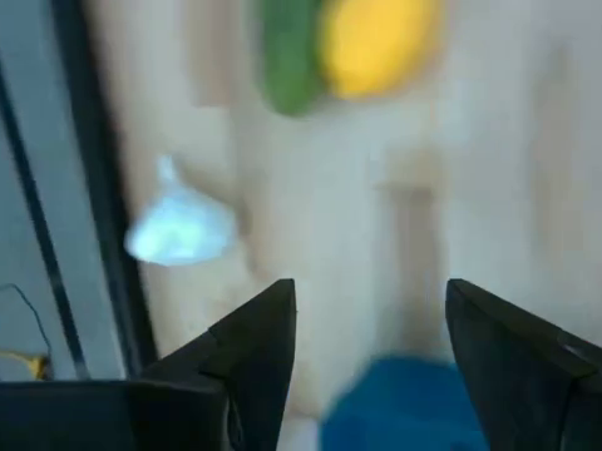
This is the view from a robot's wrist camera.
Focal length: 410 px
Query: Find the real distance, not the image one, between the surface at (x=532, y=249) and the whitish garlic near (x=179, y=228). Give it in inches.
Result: 7.8in
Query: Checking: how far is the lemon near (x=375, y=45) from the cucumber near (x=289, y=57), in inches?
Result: 1.7in
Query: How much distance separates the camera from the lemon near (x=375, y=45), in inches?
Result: 7.1in
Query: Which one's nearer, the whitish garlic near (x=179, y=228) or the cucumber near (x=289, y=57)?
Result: the cucumber
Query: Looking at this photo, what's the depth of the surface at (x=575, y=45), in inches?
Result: 7.2in
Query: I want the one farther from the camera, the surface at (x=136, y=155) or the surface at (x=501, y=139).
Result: the surface at (x=136, y=155)
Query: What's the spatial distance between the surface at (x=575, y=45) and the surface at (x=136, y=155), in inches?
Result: 10.9in
